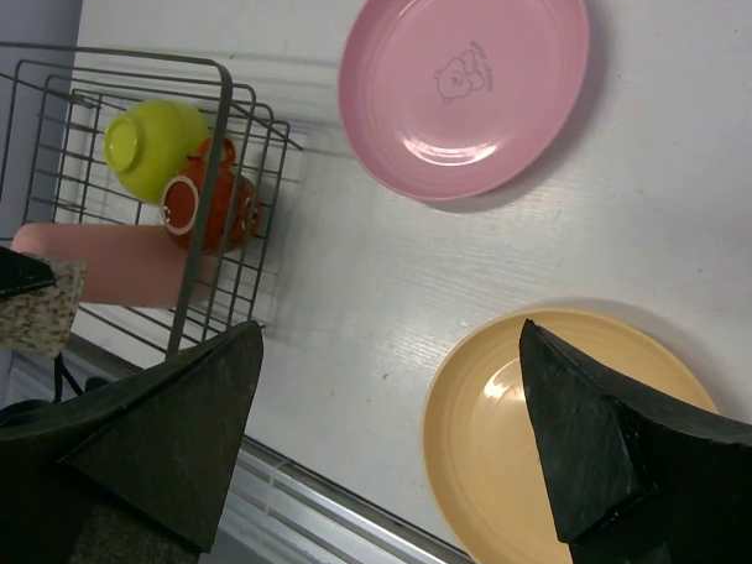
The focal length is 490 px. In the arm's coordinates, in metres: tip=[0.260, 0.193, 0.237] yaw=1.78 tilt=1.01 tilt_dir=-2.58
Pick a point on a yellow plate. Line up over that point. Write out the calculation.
Yellow plate: pixel (479, 443)
Going straight down, the gripper lands at: (554, 312)
Error right in the picture ≈ -0.056 m
Error up in the picture ≈ -0.101 m
Picture right, in the arm's axes = (cos(yaw), sin(yaw)) = (cos(1.78), sin(1.78)) = (-0.208, 0.978)
Picture up, in the arm's axes = (-sin(yaw), cos(yaw)) = (-0.978, -0.208)
Move = error right * picture right + error up * picture up = -0.056 * (-0.208, 0.978) + (-0.101) * (-0.978, -0.208) = (0.110, -0.034) m
Target = tip + move = (0.260, 0.193) + (0.110, -0.034) = (0.370, 0.159) m
Distance to move = sqrt(0.110^2 + (-0.034)^2) = 0.115 m
Already lined up (within 0.02 m)? 0.115 >= 0.02, so no
